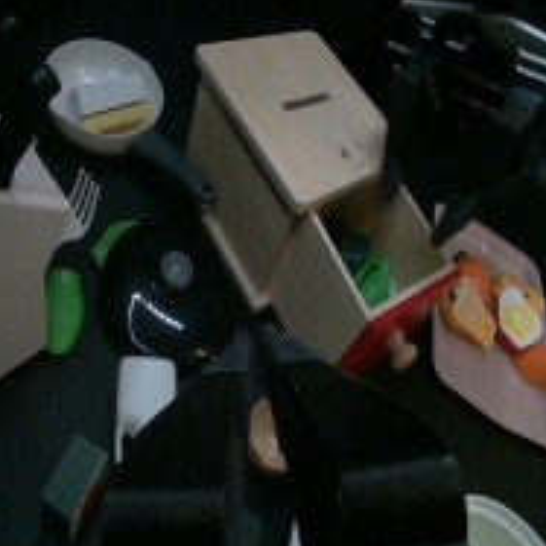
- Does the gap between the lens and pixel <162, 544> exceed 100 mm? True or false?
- False.
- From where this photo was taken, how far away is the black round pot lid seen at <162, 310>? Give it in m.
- Somewhere near 0.391 m.
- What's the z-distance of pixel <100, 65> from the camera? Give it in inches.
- Its depth is about 20.7 in.
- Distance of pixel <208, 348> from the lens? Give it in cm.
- It's 39.7 cm away.
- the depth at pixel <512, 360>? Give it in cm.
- Its depth is about 55.2 cm.
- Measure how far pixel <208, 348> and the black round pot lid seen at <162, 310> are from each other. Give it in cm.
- I'd say 4.7 cm.
